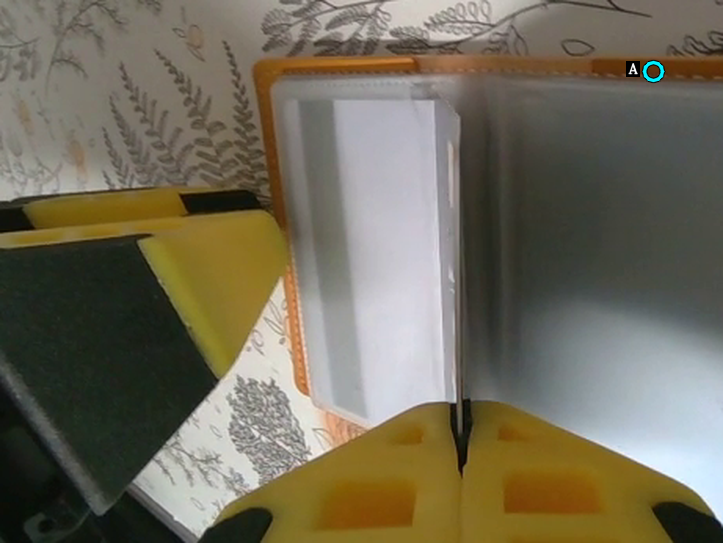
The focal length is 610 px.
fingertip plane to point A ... 4 cm
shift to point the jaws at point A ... 3 cm to the right; 5 cm up
